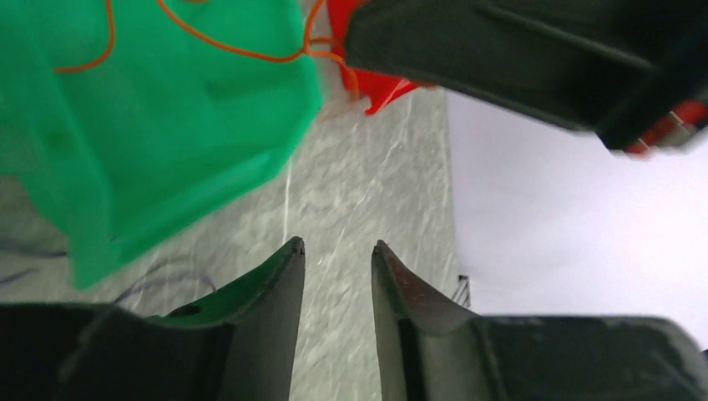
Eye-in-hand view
[request] From the camera's point of view, is the spot at pixel [543, 261] or the spot at pixel [330, 175] farther away?
[reply] the spot at pixel [543, 261]
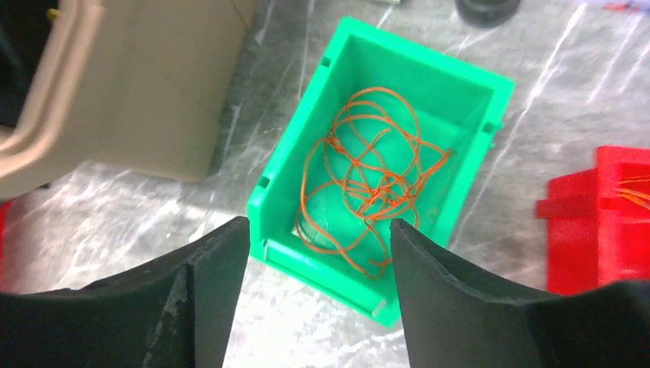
[request] From the camera's point of view, is the spot at pixel [233, 94] or the spot at pixel [164, 313] farther away?
[reply] the spot at pixel [233, 94]
